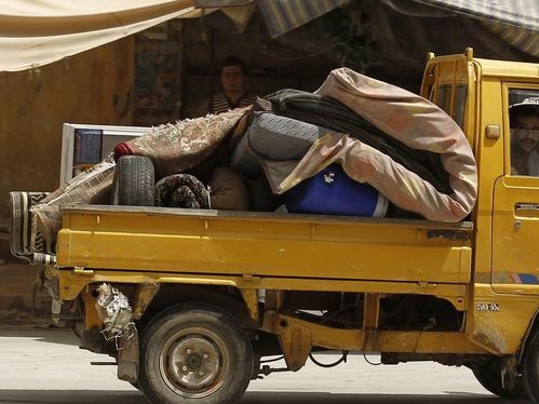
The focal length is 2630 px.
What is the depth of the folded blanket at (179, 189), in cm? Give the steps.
Endpoints: (154, 190), (210, 193)
Actual span: about 30.9 cm
Span in the image = sqrt((210 - 154)^2 + (193 - 190)^2) = 56 px
Distance = focal length * actual span / span in the image = 2630 * 30.9 / 56 = 1451.2 cm
